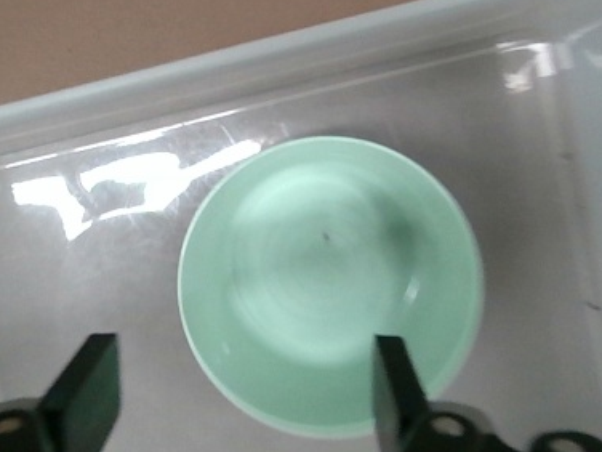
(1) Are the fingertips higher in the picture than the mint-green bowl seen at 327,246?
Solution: no
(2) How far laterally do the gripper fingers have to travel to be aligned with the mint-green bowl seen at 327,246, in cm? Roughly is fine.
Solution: right by 3
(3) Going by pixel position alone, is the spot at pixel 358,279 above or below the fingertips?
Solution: above
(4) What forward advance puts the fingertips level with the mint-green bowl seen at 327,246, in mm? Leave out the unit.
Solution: 129
